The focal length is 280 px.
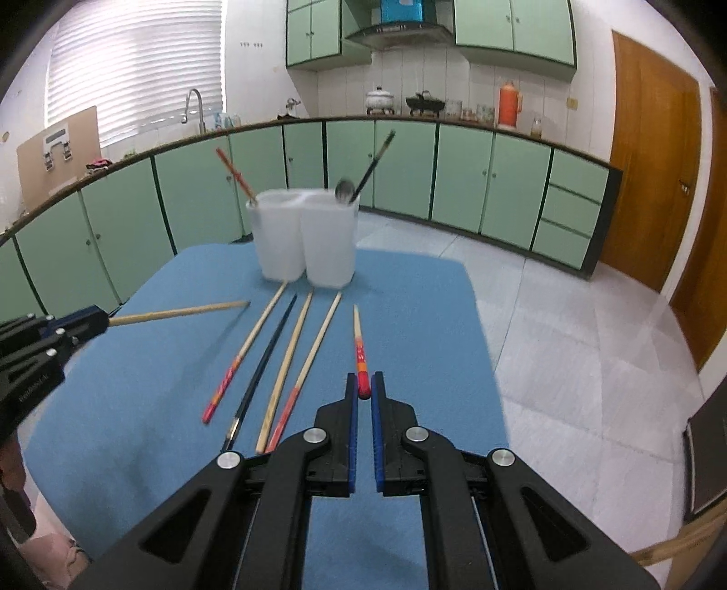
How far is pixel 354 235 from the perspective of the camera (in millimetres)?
357

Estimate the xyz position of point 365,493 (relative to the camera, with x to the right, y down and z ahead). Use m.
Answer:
(0.001, 0.140, 0.179)

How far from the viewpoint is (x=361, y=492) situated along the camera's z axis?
7.07 inches

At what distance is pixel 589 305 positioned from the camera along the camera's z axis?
46.94 inches

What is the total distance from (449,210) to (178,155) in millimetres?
1696

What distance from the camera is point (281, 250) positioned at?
36.8cm

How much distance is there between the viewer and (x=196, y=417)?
22.2 centimetres

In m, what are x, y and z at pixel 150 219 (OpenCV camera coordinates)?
(-1.112, -0.468, 1.089)

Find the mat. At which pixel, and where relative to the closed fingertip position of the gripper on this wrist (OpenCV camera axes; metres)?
(282,354), offset (-0.090, 0.013, 0.164)

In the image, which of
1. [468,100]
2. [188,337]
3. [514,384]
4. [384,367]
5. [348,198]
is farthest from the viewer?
[468,100]

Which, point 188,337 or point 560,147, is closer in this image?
point 188,337

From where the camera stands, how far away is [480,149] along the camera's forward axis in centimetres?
137.7

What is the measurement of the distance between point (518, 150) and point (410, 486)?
1.767m

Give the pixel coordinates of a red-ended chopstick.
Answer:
[360,350]

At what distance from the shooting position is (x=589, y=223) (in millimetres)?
1201

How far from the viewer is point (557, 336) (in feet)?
3.331

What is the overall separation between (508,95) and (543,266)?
110.9 cm

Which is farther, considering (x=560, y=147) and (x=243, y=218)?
(x=243, y=218)

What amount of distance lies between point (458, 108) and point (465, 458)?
1956mm
